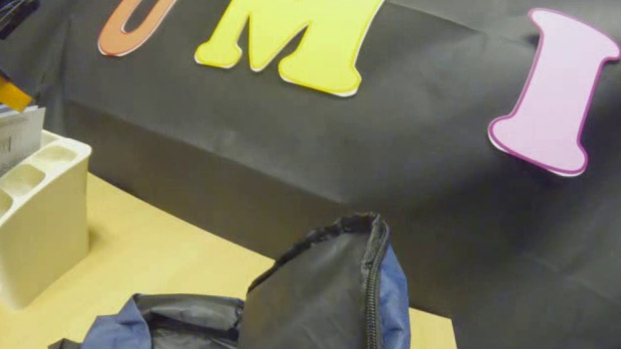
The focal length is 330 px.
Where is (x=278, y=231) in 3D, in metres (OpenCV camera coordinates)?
(-0.059, 0.112, 0.582)

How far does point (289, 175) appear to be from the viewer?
0.55 metres

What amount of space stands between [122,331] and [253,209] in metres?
0.34

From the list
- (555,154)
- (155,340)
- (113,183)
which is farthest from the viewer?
(113,183)

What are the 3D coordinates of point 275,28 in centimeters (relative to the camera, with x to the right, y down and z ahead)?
(-7.8, -30.6, 54.6)

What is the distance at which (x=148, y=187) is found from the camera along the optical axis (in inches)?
27.08

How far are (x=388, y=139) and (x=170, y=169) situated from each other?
0.44m

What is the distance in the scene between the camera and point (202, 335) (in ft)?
1.17

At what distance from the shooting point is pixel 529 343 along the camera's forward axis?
1.370 feet

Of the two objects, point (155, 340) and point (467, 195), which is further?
point (467, 195)

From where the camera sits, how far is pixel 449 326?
0.49m

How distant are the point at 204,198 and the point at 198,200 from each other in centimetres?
1.8

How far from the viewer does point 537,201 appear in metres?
0.40

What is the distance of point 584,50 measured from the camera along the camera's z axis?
1.126ft

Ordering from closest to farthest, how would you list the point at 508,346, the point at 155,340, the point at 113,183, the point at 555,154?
the point at 155,340, the point at 555,154, the point at 508,346, the point at 113,183

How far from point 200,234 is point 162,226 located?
0.09m

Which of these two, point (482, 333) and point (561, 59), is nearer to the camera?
point (561, 59)

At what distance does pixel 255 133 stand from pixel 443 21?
14.55 inches

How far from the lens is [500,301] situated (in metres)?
0.45

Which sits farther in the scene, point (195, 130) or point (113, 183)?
point (113, 183)

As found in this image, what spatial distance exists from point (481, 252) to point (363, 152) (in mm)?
258

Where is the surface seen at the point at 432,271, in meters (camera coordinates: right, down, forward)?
(0.201, 0.179, 0.493)

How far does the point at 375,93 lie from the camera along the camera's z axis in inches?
19.14
